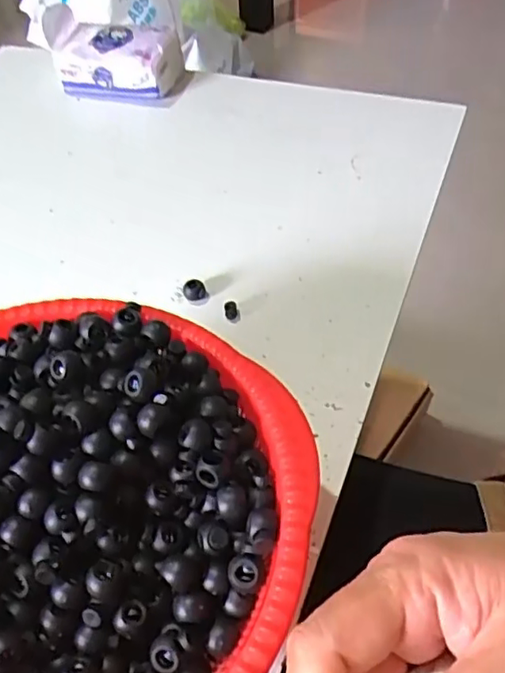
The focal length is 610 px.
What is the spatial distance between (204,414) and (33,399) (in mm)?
77

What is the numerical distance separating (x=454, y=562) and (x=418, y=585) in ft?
0.04

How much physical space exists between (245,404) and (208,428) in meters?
0.03

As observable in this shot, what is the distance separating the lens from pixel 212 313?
43.4cm

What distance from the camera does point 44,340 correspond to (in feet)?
1.00

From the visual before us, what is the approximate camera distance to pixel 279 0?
1902mm

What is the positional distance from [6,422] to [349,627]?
0.17 m

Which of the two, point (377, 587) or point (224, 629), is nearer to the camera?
point (377, 587)

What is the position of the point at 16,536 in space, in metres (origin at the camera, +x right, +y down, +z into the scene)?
(-0.101, 0.085, 0.250)

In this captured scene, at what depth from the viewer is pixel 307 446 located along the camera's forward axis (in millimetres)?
267

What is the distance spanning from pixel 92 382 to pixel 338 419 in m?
0.16

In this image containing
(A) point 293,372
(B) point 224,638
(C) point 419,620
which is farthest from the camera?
(A) point 293,372

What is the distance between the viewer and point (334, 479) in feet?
1.14

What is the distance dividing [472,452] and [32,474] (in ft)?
2.62

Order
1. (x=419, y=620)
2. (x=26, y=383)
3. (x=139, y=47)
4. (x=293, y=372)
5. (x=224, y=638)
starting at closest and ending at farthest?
(x=419, y=620)
(x=224, y=638)
(x=26, y=383)
(x=293, y=372)
(x=139, y=47)

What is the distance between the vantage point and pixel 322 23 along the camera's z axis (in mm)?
1925

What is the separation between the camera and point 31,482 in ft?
0.84

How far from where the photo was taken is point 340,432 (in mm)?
369

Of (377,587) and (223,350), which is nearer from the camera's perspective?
(377,587)

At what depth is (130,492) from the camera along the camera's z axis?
0.27 m

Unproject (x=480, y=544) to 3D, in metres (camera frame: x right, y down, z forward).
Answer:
(0.071, 0.066, 0.193)

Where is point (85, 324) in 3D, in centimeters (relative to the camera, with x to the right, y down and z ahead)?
(-8.5, -0.5, 30.7)

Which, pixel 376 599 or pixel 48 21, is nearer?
pixel 376 599
